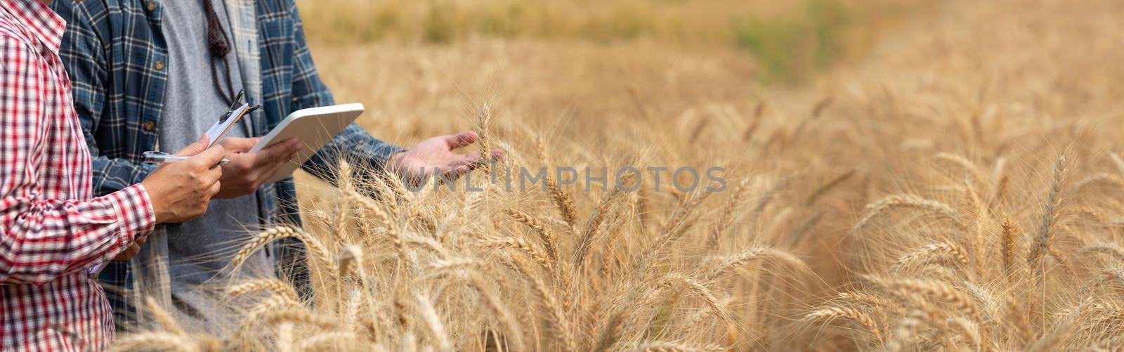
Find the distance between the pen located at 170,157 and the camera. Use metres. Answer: Approx. 1.580 metres
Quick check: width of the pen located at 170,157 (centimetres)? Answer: Approx. 1.2 centimetres
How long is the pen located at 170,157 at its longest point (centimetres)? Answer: Approx. 13.0 centimetres
